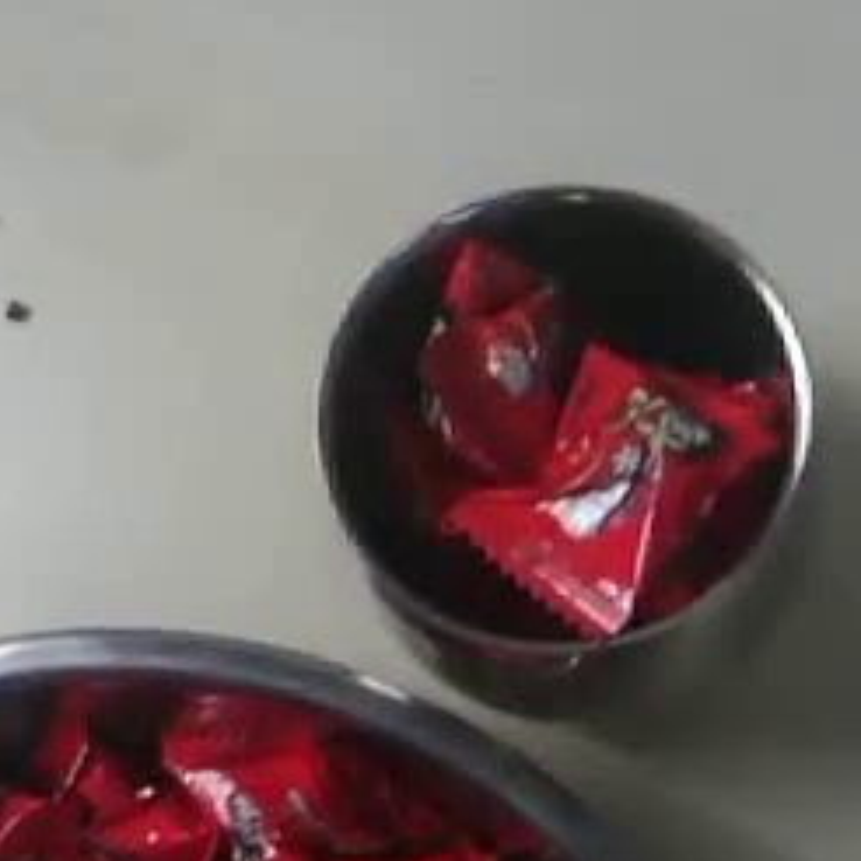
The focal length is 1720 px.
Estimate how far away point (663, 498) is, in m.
0.229
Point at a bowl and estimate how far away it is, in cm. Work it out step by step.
Pixel: (659, 285)
Opposite edges: (320, 451), (810, 451)
Size in pixels = 810 − 320 = 490 px
Real size ≈ 6.5 cm
Depth = focal length × real size ÷ size in pixels = 1720 × 6.5 ÷ 490 = 22.8 cm
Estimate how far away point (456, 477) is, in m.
0.244
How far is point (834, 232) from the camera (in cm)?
30.4
